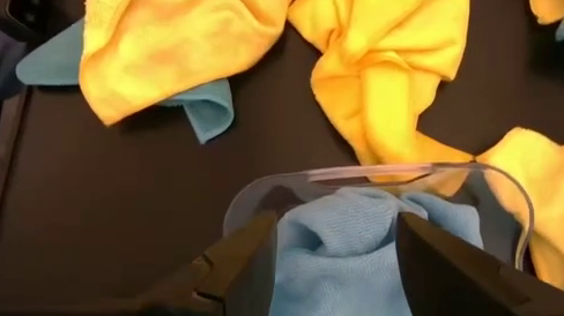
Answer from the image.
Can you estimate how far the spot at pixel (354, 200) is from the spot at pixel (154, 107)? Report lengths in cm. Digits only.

21.3

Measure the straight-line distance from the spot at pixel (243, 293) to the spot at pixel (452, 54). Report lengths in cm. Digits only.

30.3

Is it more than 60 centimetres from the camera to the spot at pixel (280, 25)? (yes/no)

No

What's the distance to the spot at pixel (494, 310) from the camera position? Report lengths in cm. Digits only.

5.9

